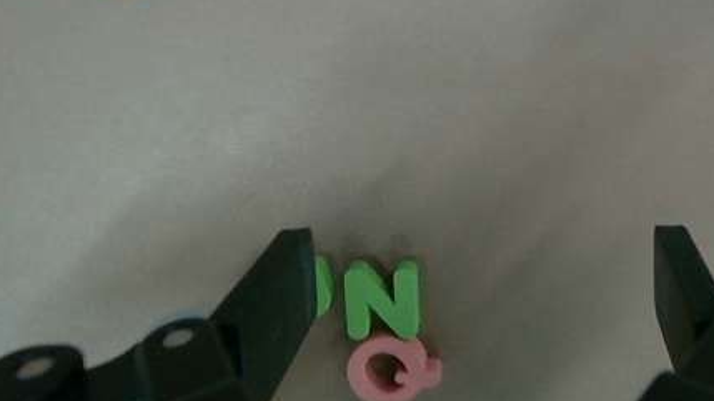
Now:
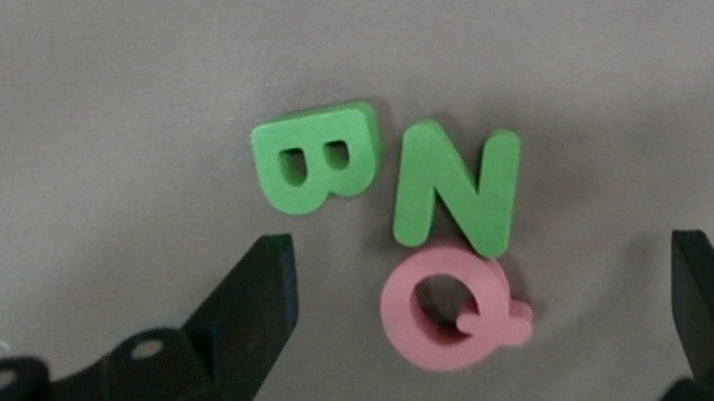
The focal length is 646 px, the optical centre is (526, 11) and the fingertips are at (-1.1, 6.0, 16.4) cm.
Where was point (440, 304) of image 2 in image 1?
[383, 371]
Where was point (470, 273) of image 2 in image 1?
[398, 349]
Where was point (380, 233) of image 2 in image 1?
[339, 333]
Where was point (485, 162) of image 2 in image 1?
[395, 285]
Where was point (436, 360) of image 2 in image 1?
[385, 400]
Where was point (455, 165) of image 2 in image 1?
[378, 289]
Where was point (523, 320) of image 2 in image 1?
[435, 371]
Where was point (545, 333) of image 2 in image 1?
[451, 377]
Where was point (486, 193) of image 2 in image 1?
[400, 302]
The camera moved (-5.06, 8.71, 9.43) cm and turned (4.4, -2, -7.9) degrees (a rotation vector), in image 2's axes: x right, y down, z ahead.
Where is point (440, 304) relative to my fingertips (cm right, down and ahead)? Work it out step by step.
Same point in image 1: (383, 371)
Lens distortion: small
Corrected for the turn = (383, 371) rotated by (-4.4, 2, 7.9) degrees = (347, 412)
Parallax in y = 412 - 304 = 108 px
Pixels from centre = 412 - 11 = 401 px
Depth = (focal length * move down - pixels from centre * move ahead) / parallax = (646 * 8.71 - 401 * 9.43) / 108 = (5626.66 - 3781.43) / 108 = 1845.23 / 108 = 17.1 cm
Right of the camera = (x - centre x) * depth / focal length = (440 - 526) * 17.1 / 646 = -2.3 cm
Down from the camera = (y - centre y) * depth / focal length = (304 - 11) * 17.1 / 646 = 7.8 cm
From the fingertips = (right, down, depth) - fingertips = (-2.3, 7.8, 17.1) - (-1.1, 6.0, 16.4) = (-1.2, 1.8, 0.7) cm
Is that point where the fingertips would close? no
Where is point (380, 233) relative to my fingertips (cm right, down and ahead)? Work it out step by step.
Same point in image 1: (339, 333)
Lens distortion: small
Corrected for the turn = (339, 333) rotated by (-4.4, 2, 7.9) degrees = (309, 365)
Parallax in y = 365 - 233 = 132 px
Pixels from centre = 365 - 11 = 354 px
Depth = (focal length * move down - pixels from centre * move ahead) / parallax = (646 * 8.71 - 354 * 9.43) / 132 = (5626.66 - 3338.22) / 132 = 2288.44 / 132 = 17.3 cm
Right of the camera = (x - centre x) * depth / focal length = (380 - 526) * 17.3 / 646 = -3.9 cm
Down from the camera = (y - centre y) * depth / focal length = (233 - 11) * 17.3 / 646 = 5.9 cm
From the fingertips = (right, down, depth) - fingertips = (-3.9, 5.9, 17.3) - (-1.1, 6.0, 16.4) = (-2.8, -0.1, 0.9) cm
Is that point where the fingertips would close? maybe
